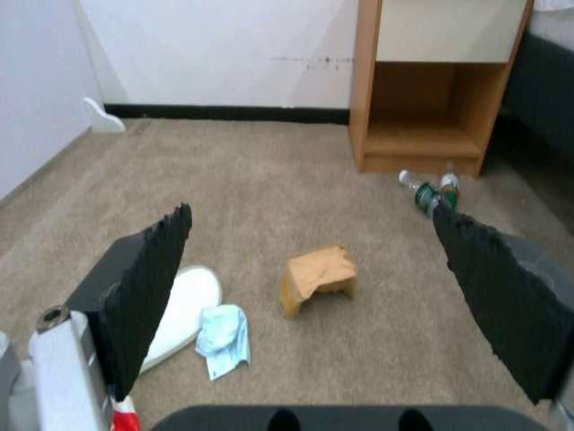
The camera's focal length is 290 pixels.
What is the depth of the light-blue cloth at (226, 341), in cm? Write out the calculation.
Actual span: about 10.0 cm
Edges: (196, 344), (248, 340)
Span in the image = sqrt((248 - 196)^2 + (344 - 340)^2) = 52 px
Depth = focal length * actual span / span in the image = 290 * 10.0 / 52 = 55.8 cm
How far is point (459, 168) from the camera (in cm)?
96.1
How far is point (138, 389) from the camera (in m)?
0.515
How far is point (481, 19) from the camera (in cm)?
74.9
